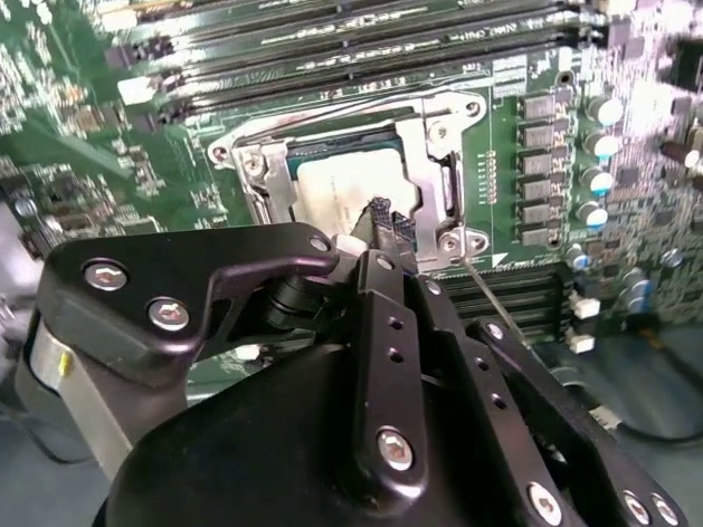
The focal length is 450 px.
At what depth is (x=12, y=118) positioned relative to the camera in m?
0.16

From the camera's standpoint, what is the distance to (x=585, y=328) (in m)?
0.19

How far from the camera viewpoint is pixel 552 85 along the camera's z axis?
15.3 cm

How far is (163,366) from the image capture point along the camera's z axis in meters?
0.07

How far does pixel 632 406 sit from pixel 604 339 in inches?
1.53

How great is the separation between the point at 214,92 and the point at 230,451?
5.14 inches

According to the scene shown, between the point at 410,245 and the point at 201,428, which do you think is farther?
the point at 410,245

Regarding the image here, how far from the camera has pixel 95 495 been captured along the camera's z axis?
192 mm

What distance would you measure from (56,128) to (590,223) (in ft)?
0.68

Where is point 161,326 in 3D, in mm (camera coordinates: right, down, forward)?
(-29, 10, 68)

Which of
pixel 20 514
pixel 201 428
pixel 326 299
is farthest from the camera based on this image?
pixel 20 514

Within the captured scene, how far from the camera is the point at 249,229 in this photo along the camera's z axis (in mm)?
103

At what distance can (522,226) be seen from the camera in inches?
7.03

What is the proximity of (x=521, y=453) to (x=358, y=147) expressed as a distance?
0.387 ft

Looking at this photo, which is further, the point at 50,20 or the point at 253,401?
the point at 50,20

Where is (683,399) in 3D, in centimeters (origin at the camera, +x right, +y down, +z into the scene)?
(13.5, 5.5, 17.9)

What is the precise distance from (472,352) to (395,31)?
4.17 inches

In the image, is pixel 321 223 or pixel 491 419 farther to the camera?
pixel 321 223

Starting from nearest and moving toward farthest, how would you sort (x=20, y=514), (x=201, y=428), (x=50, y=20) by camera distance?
(x=201, y=428) → (x=50, y=20) → (x=20, y=514)

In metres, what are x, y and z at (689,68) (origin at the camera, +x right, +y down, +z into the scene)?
(0.111, -0.064, 0.145)

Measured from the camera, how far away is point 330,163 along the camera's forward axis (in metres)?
0.16

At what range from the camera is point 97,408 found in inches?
2.60

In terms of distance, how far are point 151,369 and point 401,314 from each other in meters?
0.05
